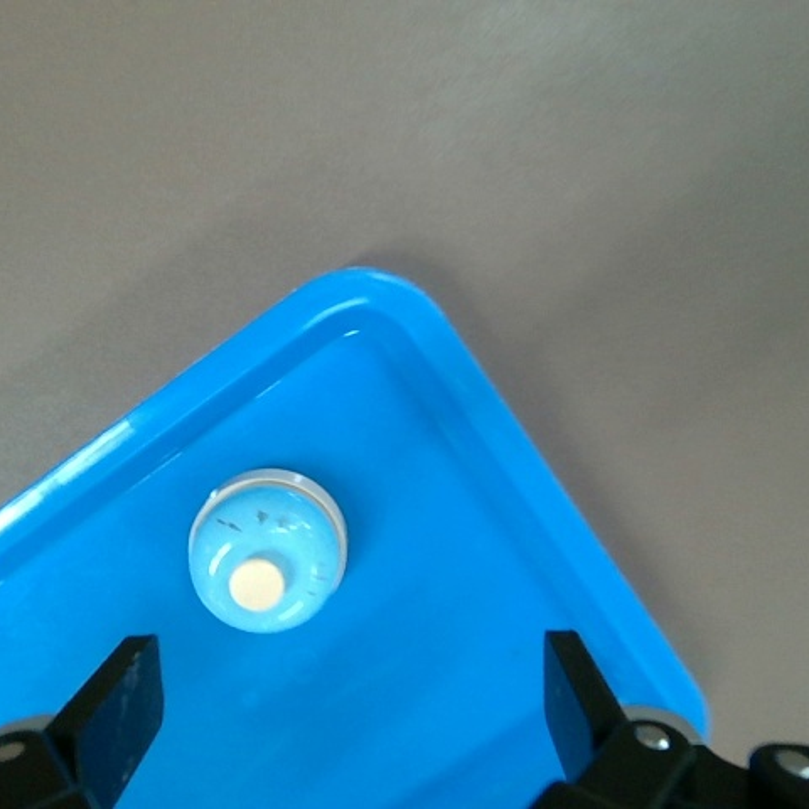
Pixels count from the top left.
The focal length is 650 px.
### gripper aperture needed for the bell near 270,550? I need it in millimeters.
~60 mm

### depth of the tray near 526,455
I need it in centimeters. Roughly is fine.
~25 cm

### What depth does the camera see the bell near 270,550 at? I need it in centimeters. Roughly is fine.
~24 cm

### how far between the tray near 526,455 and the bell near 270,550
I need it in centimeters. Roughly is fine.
~10 cm

